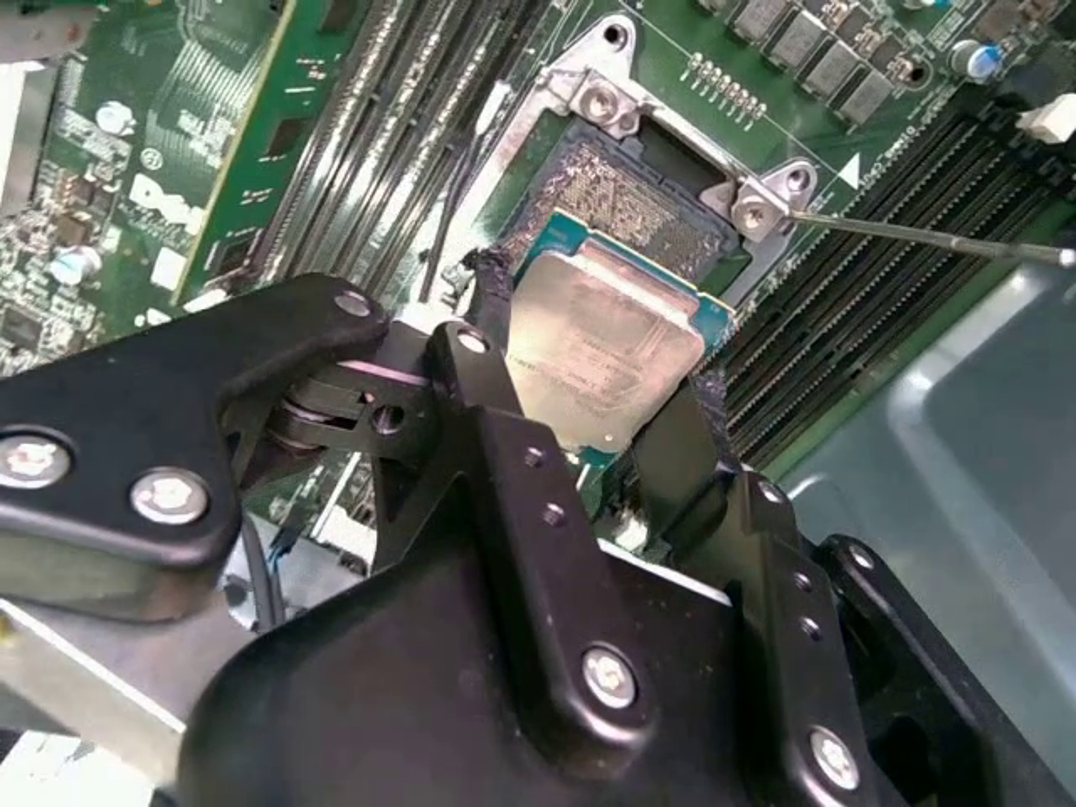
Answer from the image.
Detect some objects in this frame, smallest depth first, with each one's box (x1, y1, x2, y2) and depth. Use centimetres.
- metal CPU socket: [506, 214, 728, 454]; 14.4 cm
- green motherboard: [0, 0, 1076, 471]; 16.9 cm

